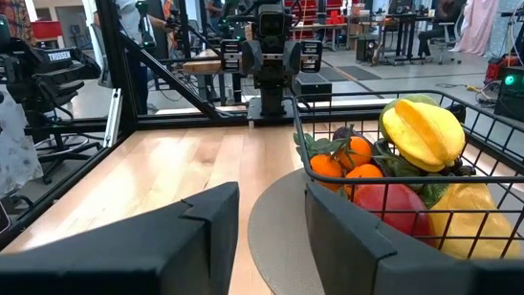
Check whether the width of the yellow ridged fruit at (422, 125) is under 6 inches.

yes

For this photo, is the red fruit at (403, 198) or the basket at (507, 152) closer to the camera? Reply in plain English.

The red fruit is closer to the camera.

